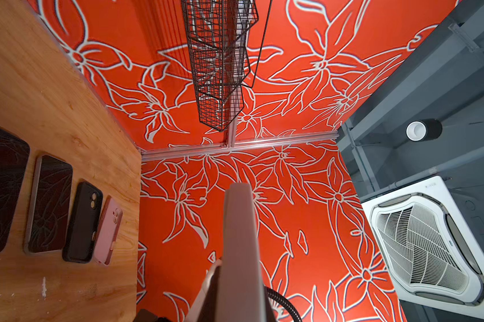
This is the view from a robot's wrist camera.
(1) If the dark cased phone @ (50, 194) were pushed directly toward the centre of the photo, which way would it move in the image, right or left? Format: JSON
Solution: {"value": "right"}
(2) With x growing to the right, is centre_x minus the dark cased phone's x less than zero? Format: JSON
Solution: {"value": "no"}
